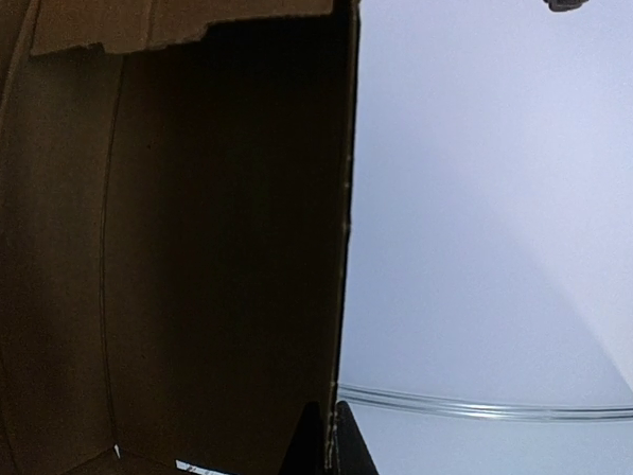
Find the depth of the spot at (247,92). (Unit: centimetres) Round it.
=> Maybe 15 cm.
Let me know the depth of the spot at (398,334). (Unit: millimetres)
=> 754 mm or so.
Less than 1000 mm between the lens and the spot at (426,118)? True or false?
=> True
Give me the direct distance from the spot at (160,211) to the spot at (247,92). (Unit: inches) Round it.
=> About 3 in apart.
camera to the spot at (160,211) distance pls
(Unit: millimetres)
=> Roughly 169 mm.
